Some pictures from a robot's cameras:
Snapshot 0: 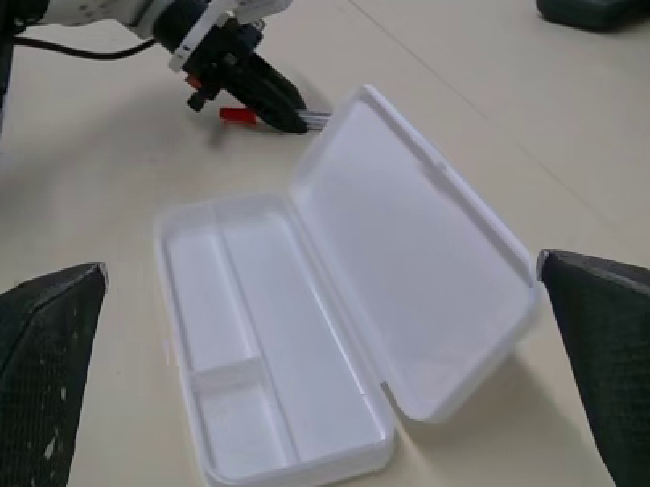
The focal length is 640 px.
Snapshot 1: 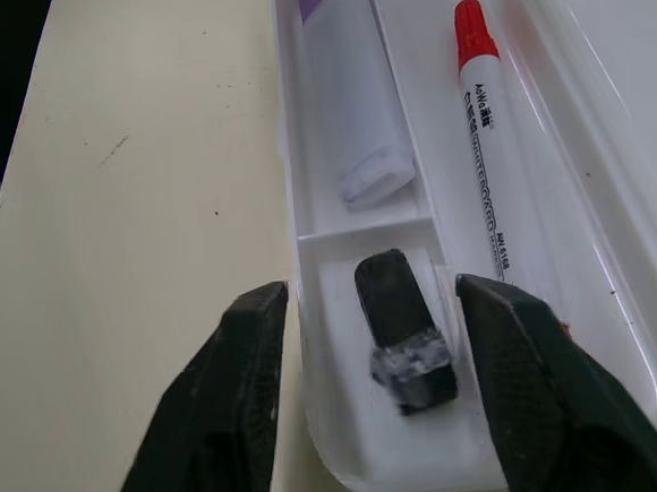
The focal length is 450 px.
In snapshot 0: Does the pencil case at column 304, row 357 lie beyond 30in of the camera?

No.

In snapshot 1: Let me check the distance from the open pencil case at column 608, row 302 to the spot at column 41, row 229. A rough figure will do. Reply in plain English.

About 7in, straight-line.

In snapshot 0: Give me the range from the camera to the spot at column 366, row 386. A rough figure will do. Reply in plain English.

The camera is 12in from the spot at column 366, row 386.

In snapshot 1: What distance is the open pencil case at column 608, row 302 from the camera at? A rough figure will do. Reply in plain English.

The open pencil case at column 608, row 302 sits about 5in away.

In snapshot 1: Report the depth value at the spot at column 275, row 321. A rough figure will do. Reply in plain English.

Maybe 4in.

